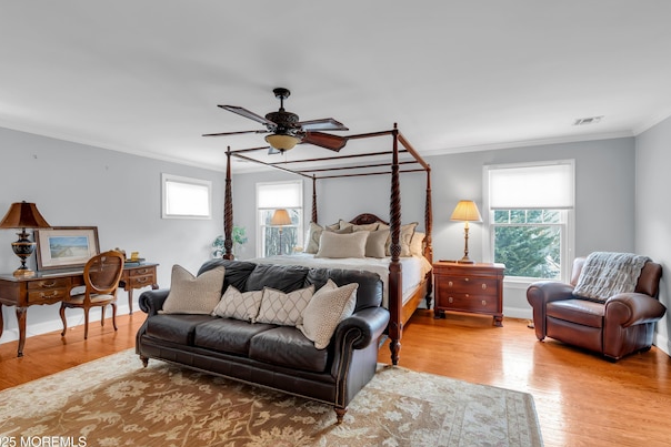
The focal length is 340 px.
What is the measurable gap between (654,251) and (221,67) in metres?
4.82

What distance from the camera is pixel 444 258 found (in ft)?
17.2

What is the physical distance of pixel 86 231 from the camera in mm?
4529

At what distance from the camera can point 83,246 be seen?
4.49 metres

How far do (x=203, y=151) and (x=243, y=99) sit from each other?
244 cm

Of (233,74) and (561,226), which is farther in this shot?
(561,226)

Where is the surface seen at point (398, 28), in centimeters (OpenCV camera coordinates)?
(38, -118, 206)

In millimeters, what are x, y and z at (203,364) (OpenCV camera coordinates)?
(-1074, 1152, 2718)

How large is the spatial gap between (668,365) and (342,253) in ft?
11.3

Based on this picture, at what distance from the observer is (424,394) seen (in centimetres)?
262

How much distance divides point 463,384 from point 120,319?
4.54m

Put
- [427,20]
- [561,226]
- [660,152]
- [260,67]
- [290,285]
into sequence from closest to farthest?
[427,20] → [260,67] → [290,285] → [660,152] → [561,226]

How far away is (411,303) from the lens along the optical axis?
3987mm

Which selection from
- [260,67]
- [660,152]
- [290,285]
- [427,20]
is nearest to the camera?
[427,20]

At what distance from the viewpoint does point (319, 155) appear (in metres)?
5.55

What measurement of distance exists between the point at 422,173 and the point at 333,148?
2504 mm

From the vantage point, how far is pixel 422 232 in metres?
5.43

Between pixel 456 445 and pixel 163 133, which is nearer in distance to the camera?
pixel 456 445

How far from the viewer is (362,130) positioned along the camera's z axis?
4.22 meters

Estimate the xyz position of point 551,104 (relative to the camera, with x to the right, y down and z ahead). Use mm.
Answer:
(2130, -1170, 3357)

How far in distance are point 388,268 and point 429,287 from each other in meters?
2.15

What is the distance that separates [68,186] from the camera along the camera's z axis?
14.3ft
